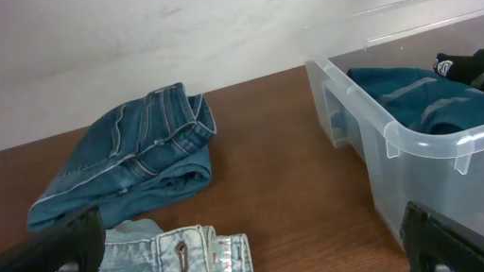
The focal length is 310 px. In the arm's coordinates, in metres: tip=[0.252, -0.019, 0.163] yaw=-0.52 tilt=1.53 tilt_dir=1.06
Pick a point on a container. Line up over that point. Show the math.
Container: pixel (477, 172)
Where the gripper would land: below the image
Offset right in the image ≈ 0.122 m
Offset up in the image ≈ 0.076 m
Image right, in the arm's axes = (cos(yaw), sin(yaw)) = (cos(-0.52), sin(-0.52)) = (0.868, -0.497)
Image up, in the arm's axes = (-sin(yaw), cos(yaw)) = (0.497, 0.868)
Move = offset right × image right + offset up × image up = 0.122 × (0.868, -0.497) + 0.076 × (0.497, 0.868) = (0.144, 0.005) m
Goal = tip + move = (0.252, -0.019) + (0.144, 0.005) = (0.396, -0.014) m
Distance to move = √(0.144² + 0.005²) = 0.144 m
Lined up to begin with (within 0.02 m)? 0.144 ≥ 0.02, so no
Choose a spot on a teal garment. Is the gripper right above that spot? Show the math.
Teal garment: pixel (436, 105)
Where the gripper would land: below the image
Offset right in the image ≈ 0.151 m
Offset up in the image ≈ 0.181 m
Image right, in the arm's axes = (cos(yaw), sin(yaw)) = (cos(-0.52), sin(-0.52)) = (0.868, -0.497)
Image up, in the arm's axes = (-sin(yaw), cos(yaw)) = (0.497, 0.868)
Move = offset right × image right + offset up × image up = 0.151 × (0.868, -0.497) + 0.181 × (0.497, 0.868) = (0.221, 0.082) m
Goal = tip + move = (0.252, -0.019) + (0.221, 0.082) = (0.473, 0.063) m
Distance to move = √(0.221² + 0.082²) = 0.236 m
Lined up (within 0.02 m)? 0.236 ≥ 0.02, so no
